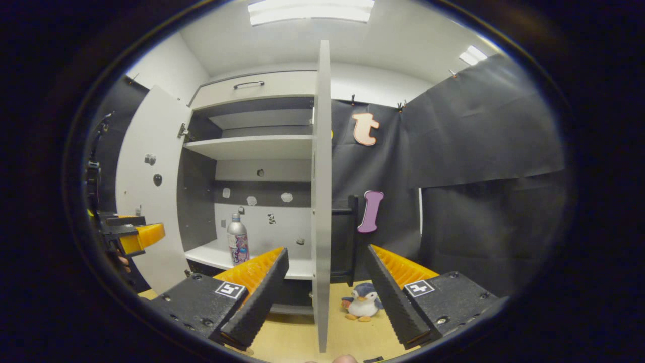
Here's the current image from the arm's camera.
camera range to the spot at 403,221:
36 in
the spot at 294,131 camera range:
26 in
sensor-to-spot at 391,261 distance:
4 in
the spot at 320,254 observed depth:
6 in
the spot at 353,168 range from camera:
36 in
